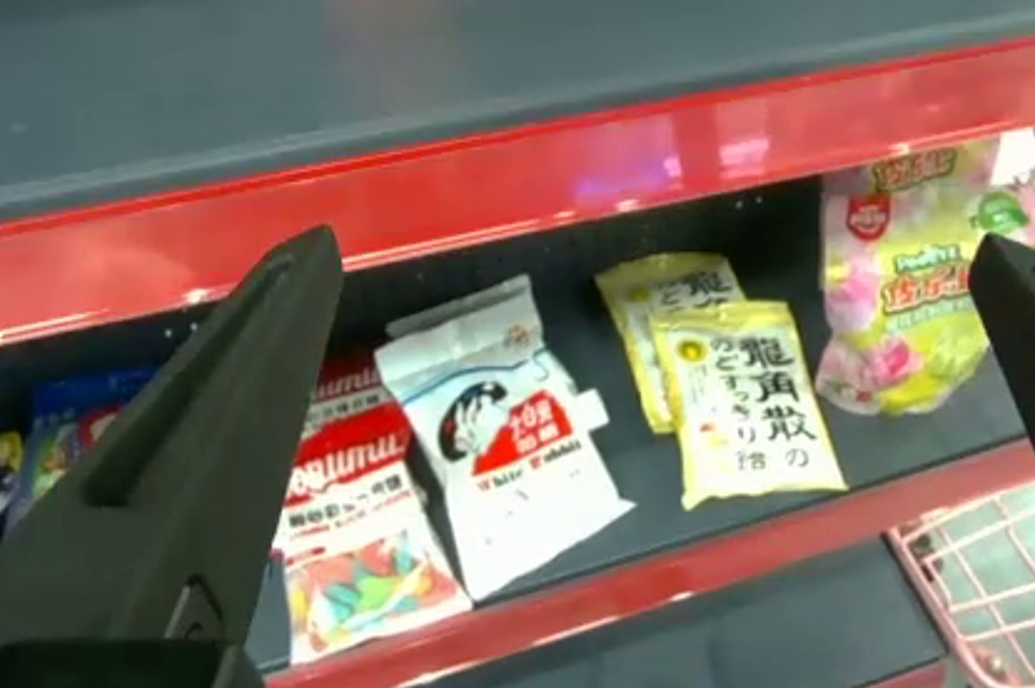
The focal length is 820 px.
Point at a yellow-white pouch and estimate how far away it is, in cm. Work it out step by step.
Pixel: (754, 432)
Endpoints: (675, 415), (810, 391)
Size in pixels = sqrt((810 - 675)**2 + (415 - 391)**2) = 137 px
True size ~ 12.0 cm
Depth = focal length * true size / size in pixels = 820 * 12.0 / 137 = 71.8 cm
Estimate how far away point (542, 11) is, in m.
0.354
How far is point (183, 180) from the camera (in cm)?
28.0
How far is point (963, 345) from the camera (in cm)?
67.1
